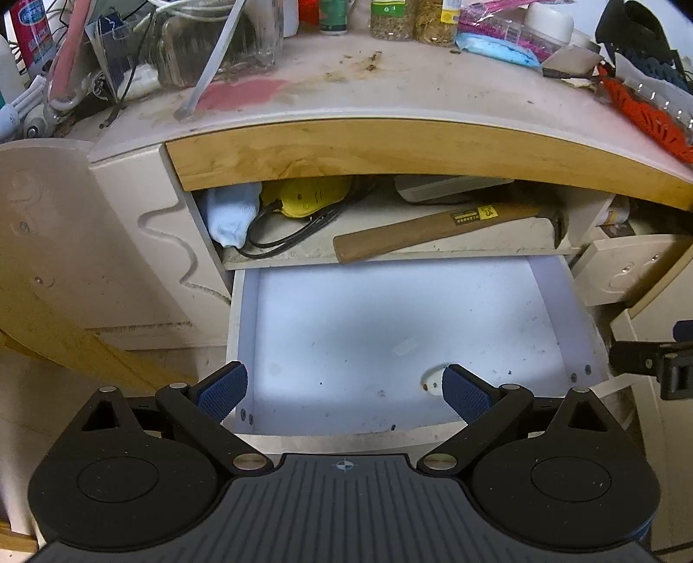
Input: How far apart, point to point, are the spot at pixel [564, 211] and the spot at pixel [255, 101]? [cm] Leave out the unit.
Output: 39.7
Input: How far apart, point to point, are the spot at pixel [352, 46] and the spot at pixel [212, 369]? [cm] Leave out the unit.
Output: 48.5
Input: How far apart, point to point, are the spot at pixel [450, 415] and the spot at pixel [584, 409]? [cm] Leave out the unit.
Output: 28.6
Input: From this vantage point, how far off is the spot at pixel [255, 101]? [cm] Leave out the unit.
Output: 19.6
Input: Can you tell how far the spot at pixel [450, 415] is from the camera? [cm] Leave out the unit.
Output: 33.1
